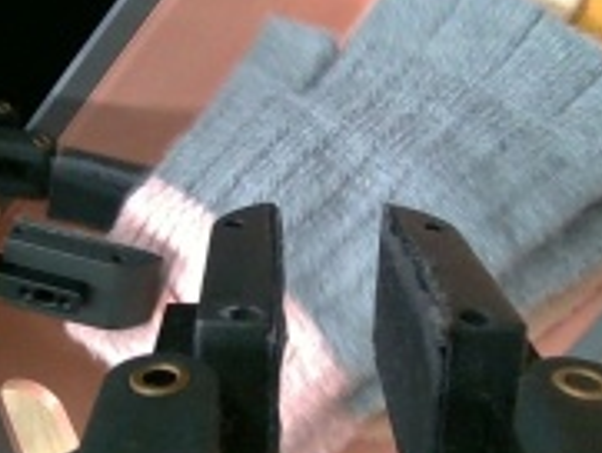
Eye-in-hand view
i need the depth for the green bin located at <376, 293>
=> not in frame
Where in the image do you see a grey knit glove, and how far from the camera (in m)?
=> <483, 124>, 0.184 m
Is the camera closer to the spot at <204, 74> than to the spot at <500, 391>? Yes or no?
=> no
